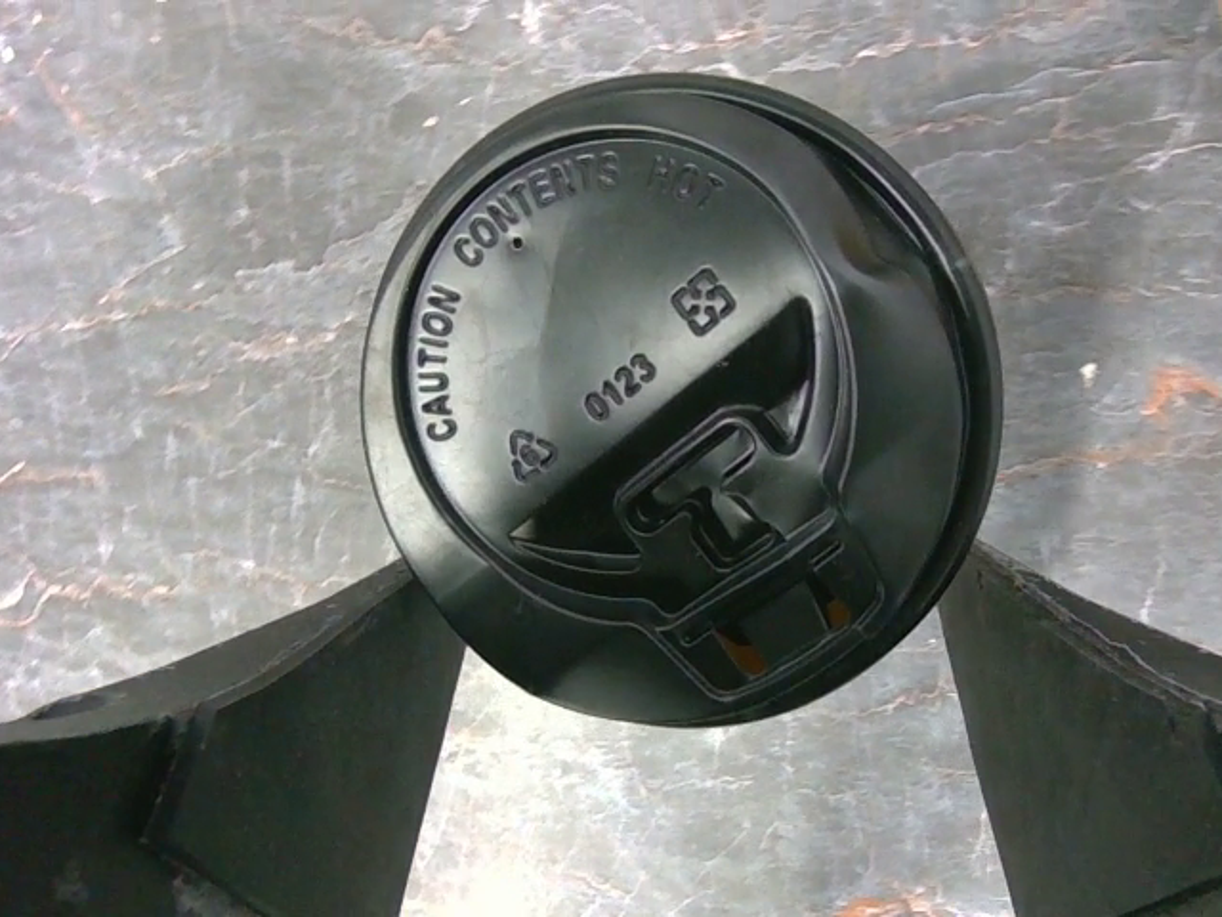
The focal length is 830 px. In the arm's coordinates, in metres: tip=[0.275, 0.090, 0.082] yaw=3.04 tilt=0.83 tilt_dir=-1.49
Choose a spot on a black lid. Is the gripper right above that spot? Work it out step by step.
Black lid: at (682, 371)
Spot straight below the gripper: (701, 554)
Offset right in the picture: about 0.007 m, ignoring height (the point only appears left of the landing spot because of the viewpoint)
Offset up in the picture: about 0.031 m
Picture right, in the arm's axes = (cos(yaw), sin(yaw)) = (cos(3.04), sin(3.04)) = (-0.995, 0.101)
Picture up, in the arm's axes = (-sin(yaw), cos(yaw)) = (-0.101, -0.995)
Move = offset right * picture right + offset up * picture up = 0.007 * (-0.995, 0.101) + 0.031 * (-0.101, -0.995) = (-0.010, -0.030) m
New position = tip + move = (0.275, 0.090) + (-0.010, -0.030) = (0.265, 0.060) m
Length of the move = sqrt((-0.010)^2 + (-0.030)^2) = 0.032 m
Lined up (within 0.02 m)? 0.032 >= 0.02, so no
